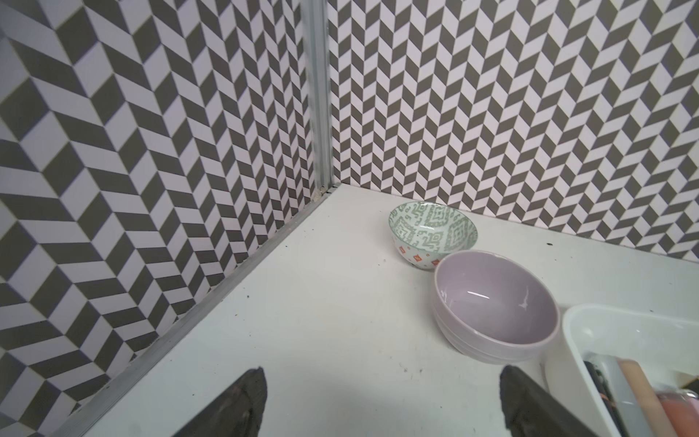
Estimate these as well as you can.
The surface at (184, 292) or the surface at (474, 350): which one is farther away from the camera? the surface at (184, 292)
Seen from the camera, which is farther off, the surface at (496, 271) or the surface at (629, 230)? the surface at (629, 230)
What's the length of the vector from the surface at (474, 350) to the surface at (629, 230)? approximately 44.3 cm
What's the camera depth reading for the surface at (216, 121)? approximately 29.4 cm
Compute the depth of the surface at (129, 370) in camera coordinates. approximately 25.1 cm
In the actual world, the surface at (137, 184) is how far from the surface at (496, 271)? approximately 38.0 cm
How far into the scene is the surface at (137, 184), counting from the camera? approximately 23.0 cm
